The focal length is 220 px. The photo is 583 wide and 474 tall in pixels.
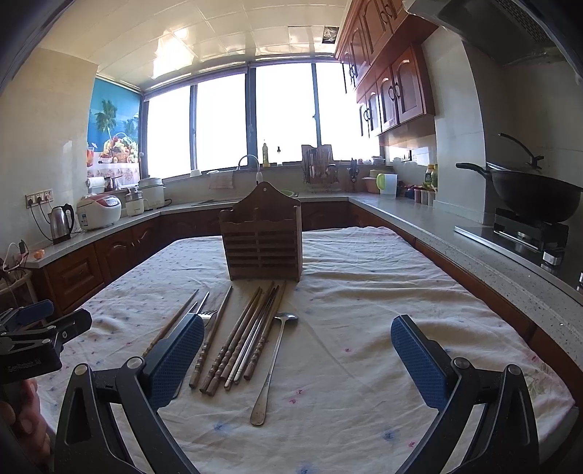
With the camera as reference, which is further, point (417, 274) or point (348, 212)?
point (348, 212)

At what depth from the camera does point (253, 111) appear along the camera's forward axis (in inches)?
76.13

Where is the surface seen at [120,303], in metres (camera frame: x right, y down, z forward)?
(-0.339, 0.103, 0.327)

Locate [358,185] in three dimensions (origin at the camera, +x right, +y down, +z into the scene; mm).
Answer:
(533, -558, 1824)

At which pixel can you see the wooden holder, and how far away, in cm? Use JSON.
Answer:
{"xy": [263, 237], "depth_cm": 40.2}

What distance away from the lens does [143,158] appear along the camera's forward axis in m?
2.002

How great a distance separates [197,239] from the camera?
754 millimetres

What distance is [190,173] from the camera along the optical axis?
202.2 cm

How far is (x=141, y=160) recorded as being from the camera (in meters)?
1.995

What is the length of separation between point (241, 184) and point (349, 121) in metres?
1.251

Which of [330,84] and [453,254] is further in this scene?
[330,84]

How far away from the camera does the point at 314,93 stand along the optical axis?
1870mm

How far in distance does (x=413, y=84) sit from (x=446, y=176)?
1.700 feet

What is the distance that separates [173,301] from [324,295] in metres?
0.266

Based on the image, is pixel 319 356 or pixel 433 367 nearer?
pixel 433 367

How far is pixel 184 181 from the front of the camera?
1994mm

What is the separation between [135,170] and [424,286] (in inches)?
107.35

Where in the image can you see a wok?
(528, 193)

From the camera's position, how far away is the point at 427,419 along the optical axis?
0.127 meters

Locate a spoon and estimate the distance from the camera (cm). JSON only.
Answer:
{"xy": [273, 365], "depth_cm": 22.0}
